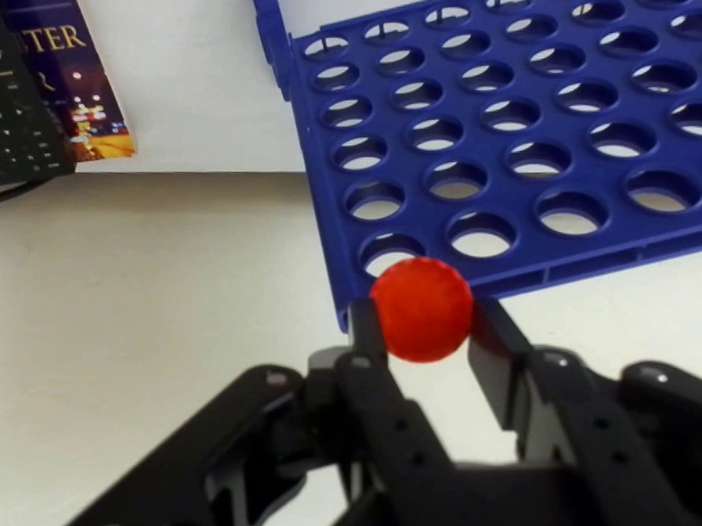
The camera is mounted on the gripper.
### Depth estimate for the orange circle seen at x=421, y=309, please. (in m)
0.169 m

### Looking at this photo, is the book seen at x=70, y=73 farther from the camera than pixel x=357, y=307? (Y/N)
Y

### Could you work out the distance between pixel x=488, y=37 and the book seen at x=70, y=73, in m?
0.236 m

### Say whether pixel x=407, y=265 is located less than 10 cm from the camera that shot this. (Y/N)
N

